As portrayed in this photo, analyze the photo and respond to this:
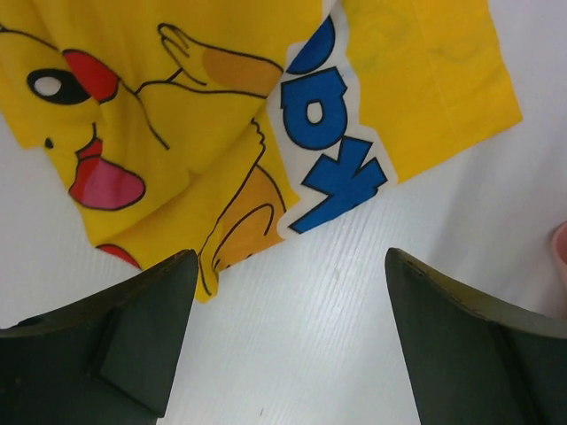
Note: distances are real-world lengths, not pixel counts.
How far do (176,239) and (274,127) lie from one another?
88 mm

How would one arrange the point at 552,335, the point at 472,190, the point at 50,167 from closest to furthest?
1. the point at 552,335
2. the point at 50,167
3. the point at 472,190

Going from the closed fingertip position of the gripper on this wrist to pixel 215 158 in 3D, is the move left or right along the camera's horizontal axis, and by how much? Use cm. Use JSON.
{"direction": "left", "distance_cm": 4.0}

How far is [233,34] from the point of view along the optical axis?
6.95 inches

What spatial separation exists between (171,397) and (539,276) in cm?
29.1

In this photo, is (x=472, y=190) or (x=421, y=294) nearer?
(x=421, y=294)

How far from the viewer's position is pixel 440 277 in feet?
0.351

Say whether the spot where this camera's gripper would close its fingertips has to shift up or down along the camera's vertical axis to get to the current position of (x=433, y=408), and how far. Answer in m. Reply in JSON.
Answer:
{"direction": "down", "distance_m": 0.037}

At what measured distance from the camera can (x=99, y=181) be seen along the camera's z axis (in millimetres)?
172

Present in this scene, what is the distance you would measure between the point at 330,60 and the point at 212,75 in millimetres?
73

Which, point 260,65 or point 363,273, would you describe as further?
point 363,273

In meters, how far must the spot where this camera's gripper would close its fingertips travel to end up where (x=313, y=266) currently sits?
0.091

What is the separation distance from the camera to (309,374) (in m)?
0.257

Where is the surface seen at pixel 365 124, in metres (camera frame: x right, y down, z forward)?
(0.049, -0.056, 0.220)

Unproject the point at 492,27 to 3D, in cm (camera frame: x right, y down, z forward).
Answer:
(12.9, -11.7, 21.6)

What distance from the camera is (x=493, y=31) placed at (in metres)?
0.216

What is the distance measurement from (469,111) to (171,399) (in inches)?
11.35

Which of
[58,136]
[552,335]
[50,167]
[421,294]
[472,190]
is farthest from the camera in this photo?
[472,190]

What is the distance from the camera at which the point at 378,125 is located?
221mm

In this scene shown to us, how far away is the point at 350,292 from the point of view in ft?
0.806

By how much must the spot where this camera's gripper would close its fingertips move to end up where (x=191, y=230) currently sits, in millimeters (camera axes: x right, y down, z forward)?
(-57, -9, 53)

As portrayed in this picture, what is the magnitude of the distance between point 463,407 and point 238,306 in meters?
0.174

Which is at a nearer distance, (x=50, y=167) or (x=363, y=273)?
(x=50, y=167)

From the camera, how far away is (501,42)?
220 mm

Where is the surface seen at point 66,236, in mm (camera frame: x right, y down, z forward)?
(-136, 15, 211)

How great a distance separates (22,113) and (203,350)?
182 mm

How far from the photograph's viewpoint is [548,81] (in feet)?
0.755
